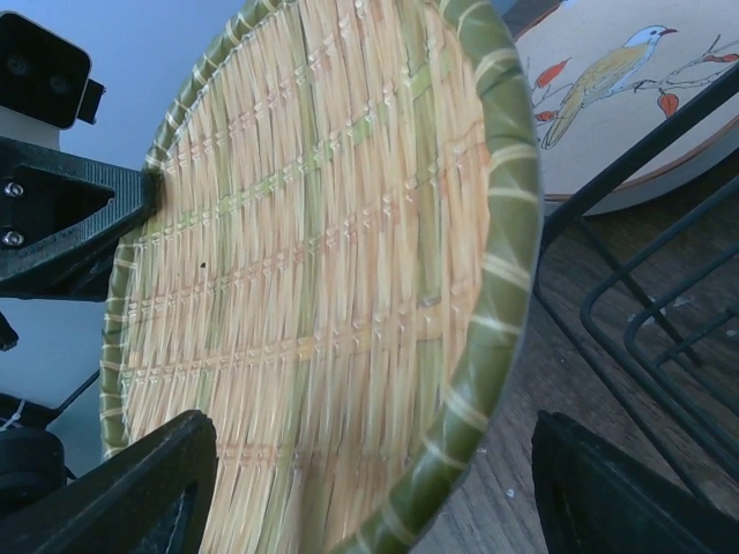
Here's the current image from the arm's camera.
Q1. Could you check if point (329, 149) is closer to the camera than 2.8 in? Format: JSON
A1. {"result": false}

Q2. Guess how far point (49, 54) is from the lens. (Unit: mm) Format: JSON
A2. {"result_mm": 213}

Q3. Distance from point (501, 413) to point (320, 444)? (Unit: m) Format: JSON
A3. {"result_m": 0.176}

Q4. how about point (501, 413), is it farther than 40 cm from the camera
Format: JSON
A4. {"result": false}

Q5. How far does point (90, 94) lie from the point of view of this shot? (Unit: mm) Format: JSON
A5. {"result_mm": 239}

